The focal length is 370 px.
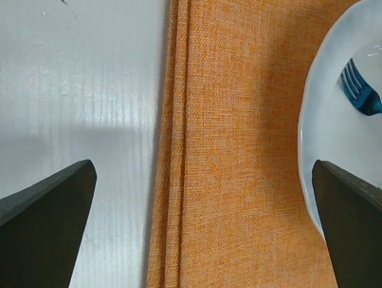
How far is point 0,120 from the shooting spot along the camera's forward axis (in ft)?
0.62

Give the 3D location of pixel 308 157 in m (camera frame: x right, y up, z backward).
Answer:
(0.076, -0.008, -0.238)

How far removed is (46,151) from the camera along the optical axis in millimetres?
200

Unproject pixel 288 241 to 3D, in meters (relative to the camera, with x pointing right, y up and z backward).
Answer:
(0.073, -0.073, -0.279)

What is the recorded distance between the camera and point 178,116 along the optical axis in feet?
0.72

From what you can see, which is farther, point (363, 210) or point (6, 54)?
point (6, 54)

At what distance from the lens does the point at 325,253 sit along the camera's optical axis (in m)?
0.30

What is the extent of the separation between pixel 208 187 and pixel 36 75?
11.7 centimetres

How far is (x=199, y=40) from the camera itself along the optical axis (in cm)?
21.8

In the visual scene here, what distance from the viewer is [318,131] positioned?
0.24 metres

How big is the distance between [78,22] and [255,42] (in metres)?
0.11

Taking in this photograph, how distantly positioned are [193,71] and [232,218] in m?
0.10

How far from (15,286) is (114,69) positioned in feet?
0.46

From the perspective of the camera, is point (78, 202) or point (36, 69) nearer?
point (78, 202)

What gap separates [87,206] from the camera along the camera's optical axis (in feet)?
0.47

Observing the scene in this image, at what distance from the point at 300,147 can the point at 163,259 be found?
10.9 centimetres

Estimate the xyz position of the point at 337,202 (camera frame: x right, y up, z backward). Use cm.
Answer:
(4.9, -1.9, -12.2)

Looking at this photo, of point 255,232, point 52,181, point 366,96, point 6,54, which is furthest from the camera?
point 366,96

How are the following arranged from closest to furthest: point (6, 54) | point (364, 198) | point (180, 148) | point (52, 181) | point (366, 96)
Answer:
1. point (364, 198)
2. point (52, 181)
3. point (6, 54)
4. point (180, 148)
5. point (366, 96)

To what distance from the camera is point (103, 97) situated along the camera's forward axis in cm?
21.0

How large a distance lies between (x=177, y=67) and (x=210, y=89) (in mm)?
25

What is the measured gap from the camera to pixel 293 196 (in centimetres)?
27.2

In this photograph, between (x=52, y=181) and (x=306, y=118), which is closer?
(x=52, y=181)
